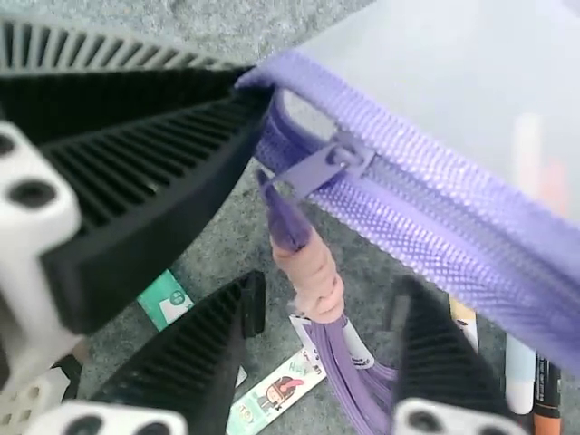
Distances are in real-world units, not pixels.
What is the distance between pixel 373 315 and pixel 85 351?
142 mm

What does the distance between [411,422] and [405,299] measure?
41 mm

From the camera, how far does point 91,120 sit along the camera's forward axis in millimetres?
87

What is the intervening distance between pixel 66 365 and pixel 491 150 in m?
0.233

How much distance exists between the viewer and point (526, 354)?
0.189 metres

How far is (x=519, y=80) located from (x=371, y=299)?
13.9 centimetres

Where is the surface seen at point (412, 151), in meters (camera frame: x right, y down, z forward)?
(0.024, -0.014, 0.087)

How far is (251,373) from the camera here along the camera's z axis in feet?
0.644

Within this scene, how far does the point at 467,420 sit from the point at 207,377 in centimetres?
5.2

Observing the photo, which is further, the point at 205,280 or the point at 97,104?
the point at 205,280

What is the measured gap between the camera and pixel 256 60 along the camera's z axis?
22.6cm

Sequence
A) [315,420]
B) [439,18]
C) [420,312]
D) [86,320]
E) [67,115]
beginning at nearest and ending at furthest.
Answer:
[86,320] < [67,115] < [420,312] < [315,420] < [439,18]

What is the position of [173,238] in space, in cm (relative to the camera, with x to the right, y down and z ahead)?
(-2.1, 0.3, 6.9)

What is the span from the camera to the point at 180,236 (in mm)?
71

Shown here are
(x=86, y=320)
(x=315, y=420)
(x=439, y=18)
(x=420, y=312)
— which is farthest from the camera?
(x=439, y=18)

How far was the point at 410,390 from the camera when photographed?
3.24 inches

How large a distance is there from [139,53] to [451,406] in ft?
0.318

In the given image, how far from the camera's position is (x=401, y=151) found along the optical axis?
0.088 meters

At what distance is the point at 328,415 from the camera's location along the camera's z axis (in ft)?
0.632

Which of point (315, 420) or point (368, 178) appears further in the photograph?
point (315, 420)

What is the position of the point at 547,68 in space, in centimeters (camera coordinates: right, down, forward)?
(13.4, -8.1, 22.0)

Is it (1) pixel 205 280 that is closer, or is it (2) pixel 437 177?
(2) pixel 437 177

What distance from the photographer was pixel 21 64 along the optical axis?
0.078 meters
